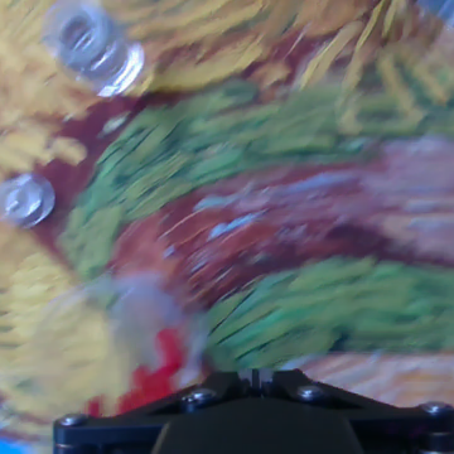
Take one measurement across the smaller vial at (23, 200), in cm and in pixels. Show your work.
Actual size ≈ 3.7 cm
Endpoints: (12, 177), (36, 224)
Apparent size = √((36 − 12)² + (224 − 177)²) = 53 px
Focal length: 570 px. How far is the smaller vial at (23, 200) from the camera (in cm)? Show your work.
Depth = focal length × actual size / apparent size = 570 × 3.7 / 53 = 39.8 cm
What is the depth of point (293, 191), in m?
0.406
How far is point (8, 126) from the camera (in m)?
0.409
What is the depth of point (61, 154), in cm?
40.9
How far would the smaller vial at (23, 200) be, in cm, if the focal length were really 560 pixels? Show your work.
Depth = focal length × actual size / apparent size = 560 × 3.7 / 53 = 39.1 cm
